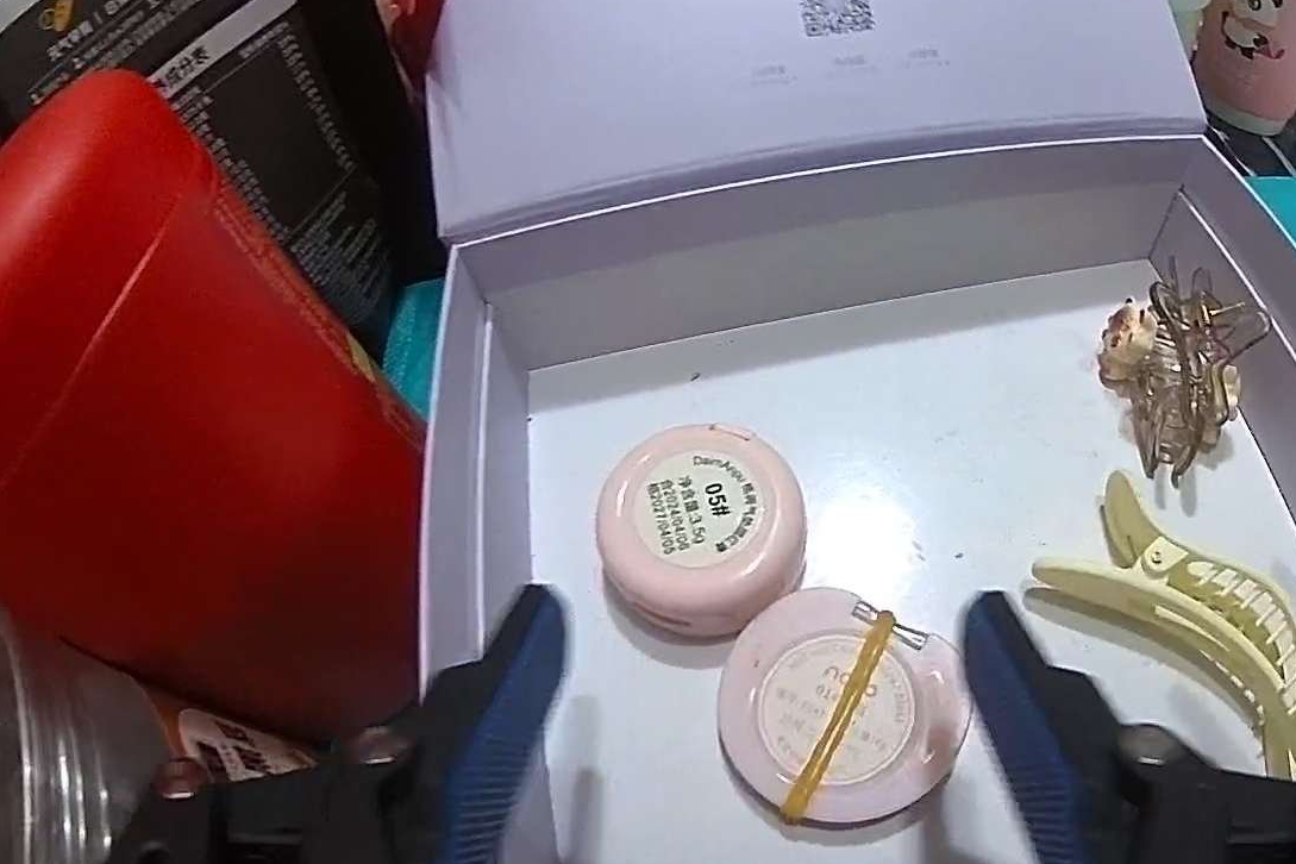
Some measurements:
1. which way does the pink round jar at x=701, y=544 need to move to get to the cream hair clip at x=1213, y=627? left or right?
Right.
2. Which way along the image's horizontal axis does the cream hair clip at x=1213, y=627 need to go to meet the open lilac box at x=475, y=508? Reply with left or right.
Left.
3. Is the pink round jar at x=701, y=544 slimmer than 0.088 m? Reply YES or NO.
YES.
